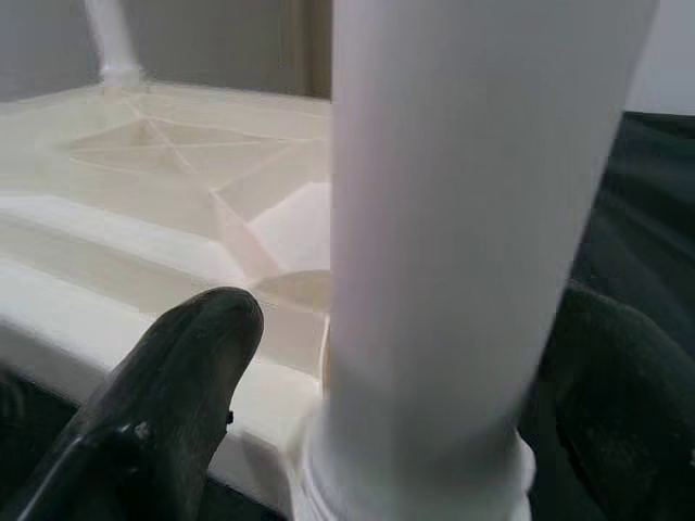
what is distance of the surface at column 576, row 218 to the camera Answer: About 2.4 in.
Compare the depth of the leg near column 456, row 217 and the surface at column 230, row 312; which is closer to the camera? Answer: the leg near column 456, row 217
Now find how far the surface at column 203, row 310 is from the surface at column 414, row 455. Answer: Straight line: 1.8 in.
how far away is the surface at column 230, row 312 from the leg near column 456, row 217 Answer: 1.9 in
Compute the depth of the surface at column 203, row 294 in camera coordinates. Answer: 3.5 in.
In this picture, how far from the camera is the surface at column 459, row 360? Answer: Close to 2.6 in.
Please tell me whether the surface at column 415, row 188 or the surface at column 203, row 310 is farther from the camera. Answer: The surface at column 203, row 310, it's more distant.
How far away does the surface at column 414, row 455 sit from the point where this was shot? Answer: Roughly 3.0 in from the viewpoint.
